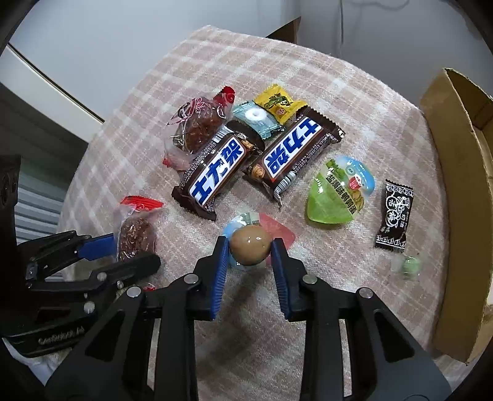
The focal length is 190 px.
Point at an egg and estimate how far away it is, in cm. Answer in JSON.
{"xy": [250, 241], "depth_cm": 11.6}
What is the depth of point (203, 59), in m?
0.195
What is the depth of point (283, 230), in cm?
12.9
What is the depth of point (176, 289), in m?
0.069
